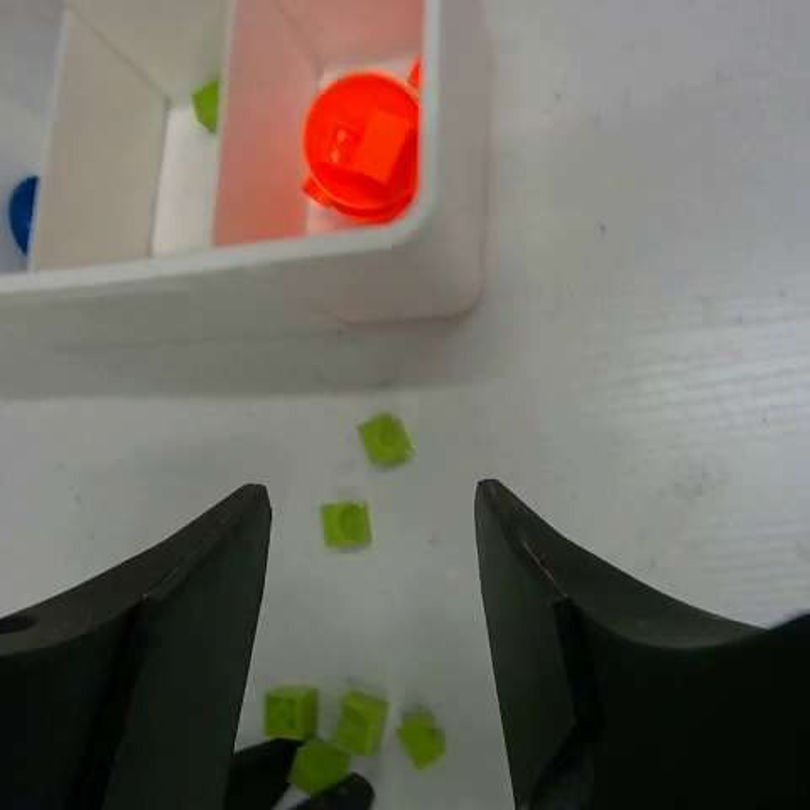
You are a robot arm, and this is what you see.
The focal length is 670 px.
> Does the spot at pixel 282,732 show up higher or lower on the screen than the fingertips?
Lower.
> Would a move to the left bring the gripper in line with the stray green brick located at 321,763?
Yes.
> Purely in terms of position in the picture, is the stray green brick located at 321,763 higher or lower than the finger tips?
Lower.
